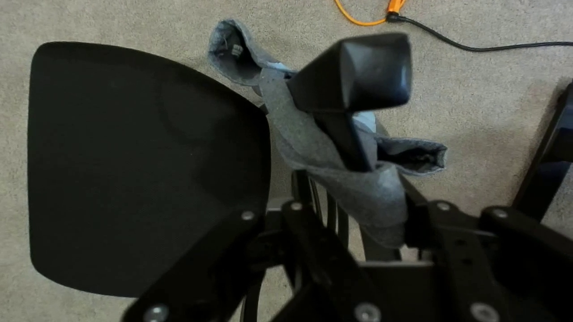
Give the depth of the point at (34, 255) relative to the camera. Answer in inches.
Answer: About 24.0 inches
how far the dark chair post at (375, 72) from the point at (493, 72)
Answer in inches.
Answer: About 39.5 inches
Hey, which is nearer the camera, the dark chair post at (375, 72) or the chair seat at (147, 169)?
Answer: The dark chair post
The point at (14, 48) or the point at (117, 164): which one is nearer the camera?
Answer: The point at (117, 164)
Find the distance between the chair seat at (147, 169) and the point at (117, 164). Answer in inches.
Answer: About 2.1 inches
